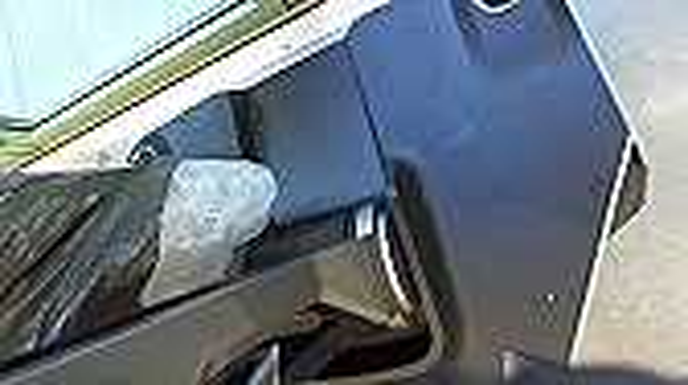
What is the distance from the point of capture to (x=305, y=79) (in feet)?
1.776

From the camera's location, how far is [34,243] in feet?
0.836

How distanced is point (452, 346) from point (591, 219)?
0.173 m

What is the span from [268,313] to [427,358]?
0.698 ft

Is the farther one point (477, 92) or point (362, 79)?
point (362, 79)

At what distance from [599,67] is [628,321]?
0.437 meters

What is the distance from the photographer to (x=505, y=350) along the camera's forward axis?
1.129ft

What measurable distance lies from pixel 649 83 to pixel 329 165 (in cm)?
50.4

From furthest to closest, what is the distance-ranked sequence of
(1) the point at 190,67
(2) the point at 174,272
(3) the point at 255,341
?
(1) the point at 190,67
(2) the point at 174,272
(3) the point at 255,341

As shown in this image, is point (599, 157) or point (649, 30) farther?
point (649, 30)

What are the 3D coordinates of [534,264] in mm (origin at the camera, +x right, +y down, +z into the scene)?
(179, 67, 344)

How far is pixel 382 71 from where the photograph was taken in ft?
1.440

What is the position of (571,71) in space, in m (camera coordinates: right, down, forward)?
(0.219, -0.116, 0.352)

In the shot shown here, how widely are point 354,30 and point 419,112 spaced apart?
14.8cm

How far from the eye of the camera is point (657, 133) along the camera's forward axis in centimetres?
55.2

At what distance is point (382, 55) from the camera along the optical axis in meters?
0.442

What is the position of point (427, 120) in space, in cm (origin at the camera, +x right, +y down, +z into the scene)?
(9.3, -7.9, 40.4)

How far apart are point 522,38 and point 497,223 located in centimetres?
19.0

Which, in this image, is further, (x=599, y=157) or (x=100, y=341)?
(x=599, y=157)

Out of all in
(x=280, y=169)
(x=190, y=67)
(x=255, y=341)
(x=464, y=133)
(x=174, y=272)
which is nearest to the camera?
(x=255, y=341)

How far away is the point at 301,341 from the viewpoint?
25.5 centimetres

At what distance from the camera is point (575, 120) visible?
34.6 centimetres

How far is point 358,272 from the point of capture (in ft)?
0.982
